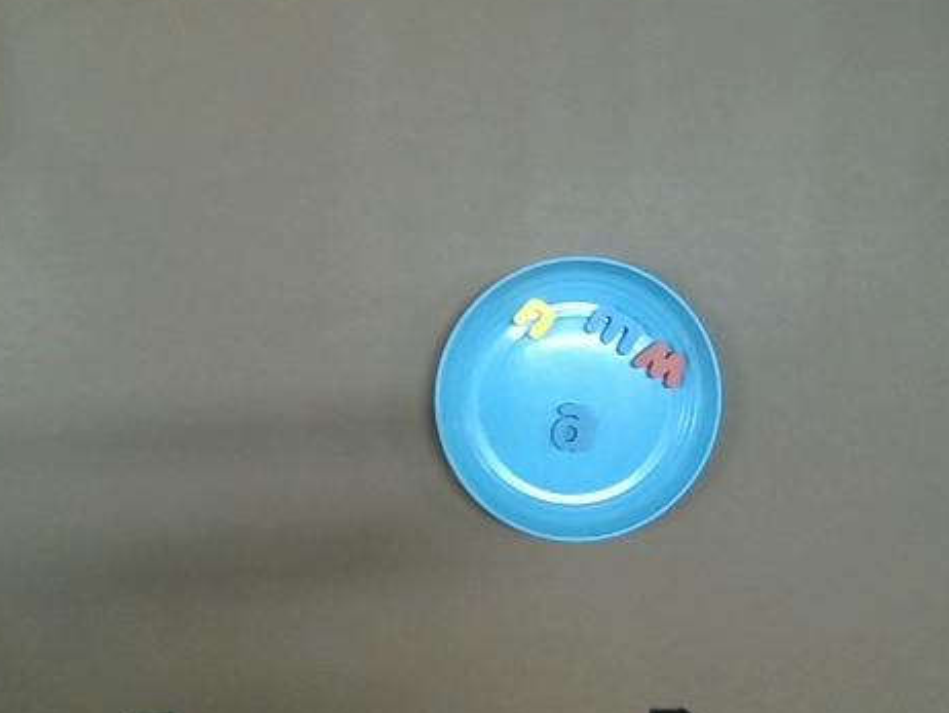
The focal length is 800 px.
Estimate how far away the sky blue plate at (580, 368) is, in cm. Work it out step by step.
Physical span: about 19.7 cm
Opposite edges: (436, 398), (719, 398)
Span in pixels = 719 - 436 = 283 px
Depth = focal length * physical span / span in pixels = 800 * 19.7 / 283 = 55.7 cm
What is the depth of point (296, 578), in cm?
59.4
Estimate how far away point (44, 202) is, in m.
0.56
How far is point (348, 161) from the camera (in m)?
0.56
